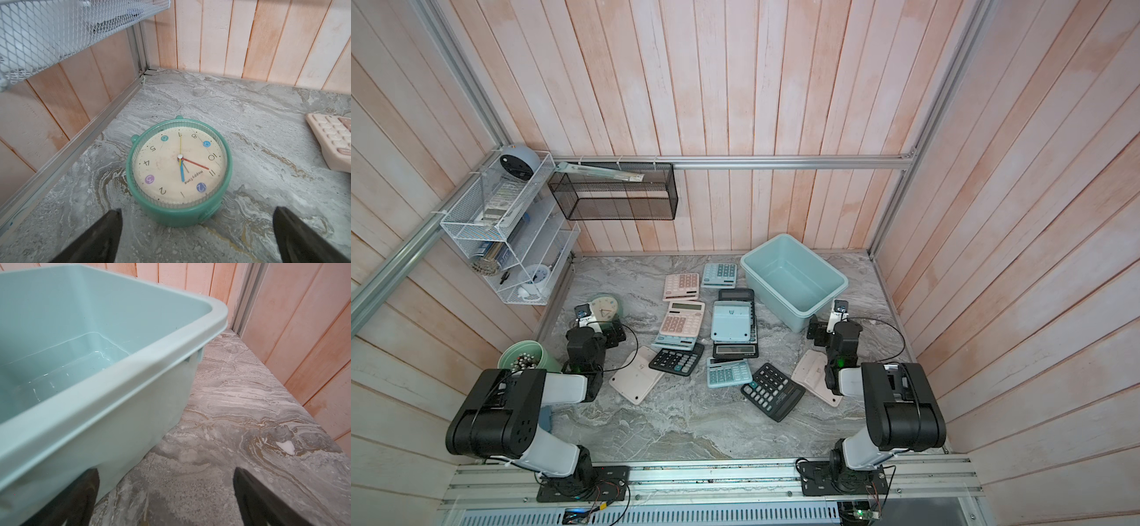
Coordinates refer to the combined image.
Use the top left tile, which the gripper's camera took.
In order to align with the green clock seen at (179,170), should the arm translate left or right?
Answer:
Left, as far as I can tell.
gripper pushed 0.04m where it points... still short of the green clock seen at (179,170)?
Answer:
yes
